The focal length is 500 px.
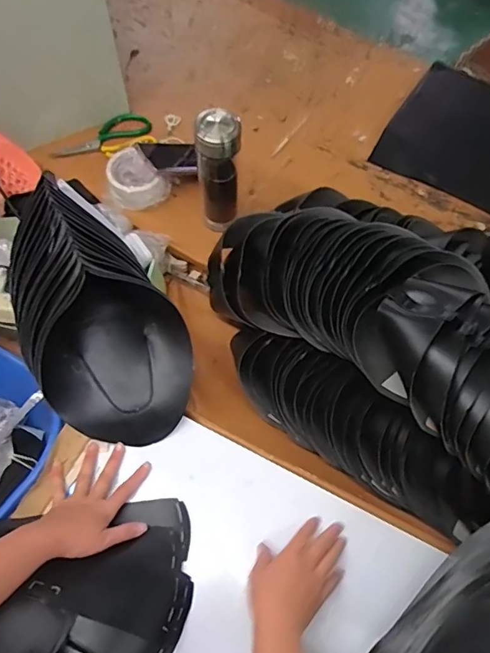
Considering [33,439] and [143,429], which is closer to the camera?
[143,429]

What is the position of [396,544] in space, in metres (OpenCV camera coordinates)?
(0.181, 0.262, 0.572)

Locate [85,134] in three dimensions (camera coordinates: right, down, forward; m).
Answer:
(-0.308, -0.368, 1.003)

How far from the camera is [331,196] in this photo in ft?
2.781

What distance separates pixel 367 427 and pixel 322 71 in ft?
2.615

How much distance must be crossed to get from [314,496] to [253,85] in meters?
0.847

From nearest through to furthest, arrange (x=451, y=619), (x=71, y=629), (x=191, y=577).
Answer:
(x=451, y=619)
(x=71, y=629)
(x=191, y=577)

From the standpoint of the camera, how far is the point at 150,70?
1102 mm

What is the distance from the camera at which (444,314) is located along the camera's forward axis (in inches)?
22.33

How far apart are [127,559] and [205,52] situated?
3.397 feet

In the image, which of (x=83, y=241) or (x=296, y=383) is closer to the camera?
(x=83, y=241)

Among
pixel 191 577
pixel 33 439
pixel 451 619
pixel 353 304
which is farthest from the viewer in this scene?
pixel 33 439

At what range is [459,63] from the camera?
1.520 meters

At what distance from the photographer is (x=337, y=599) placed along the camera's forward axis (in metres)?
0.572

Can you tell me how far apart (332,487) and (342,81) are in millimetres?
848

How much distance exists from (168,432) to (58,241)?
0.897ft

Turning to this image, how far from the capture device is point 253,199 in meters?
0.944

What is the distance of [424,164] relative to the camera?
3.233ft

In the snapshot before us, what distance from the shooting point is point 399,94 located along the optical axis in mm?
1059

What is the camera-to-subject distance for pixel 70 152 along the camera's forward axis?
0.985 m

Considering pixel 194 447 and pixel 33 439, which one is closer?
pixel 194 447

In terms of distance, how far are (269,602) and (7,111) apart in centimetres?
92.0

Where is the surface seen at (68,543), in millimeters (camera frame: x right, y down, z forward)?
(-184, 226, 505)
